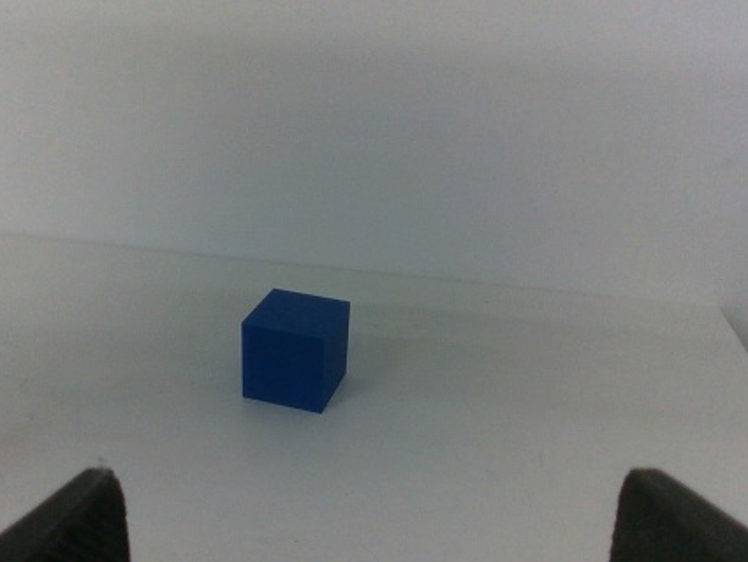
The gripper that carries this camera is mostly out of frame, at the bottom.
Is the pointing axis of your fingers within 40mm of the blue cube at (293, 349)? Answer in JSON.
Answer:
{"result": false}
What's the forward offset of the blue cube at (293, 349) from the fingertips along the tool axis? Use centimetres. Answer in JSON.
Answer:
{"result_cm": 31.4}
